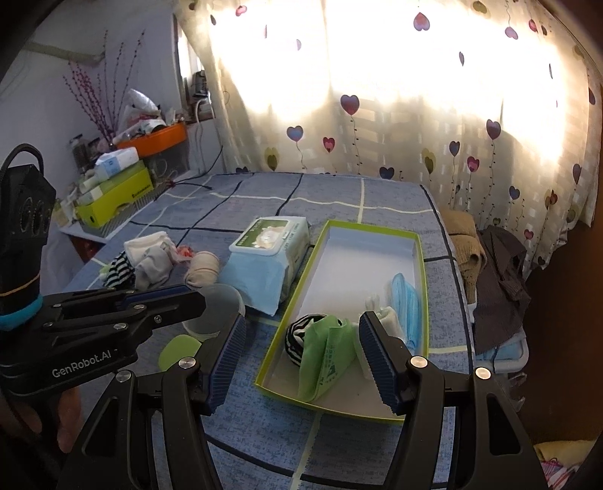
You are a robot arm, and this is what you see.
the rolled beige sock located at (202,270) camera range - 29.3 centimetres.
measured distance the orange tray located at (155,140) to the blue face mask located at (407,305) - 85.8 centimetres.
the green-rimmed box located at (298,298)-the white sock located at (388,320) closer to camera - The white sock.
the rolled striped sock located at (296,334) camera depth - 22.6 centimetres.
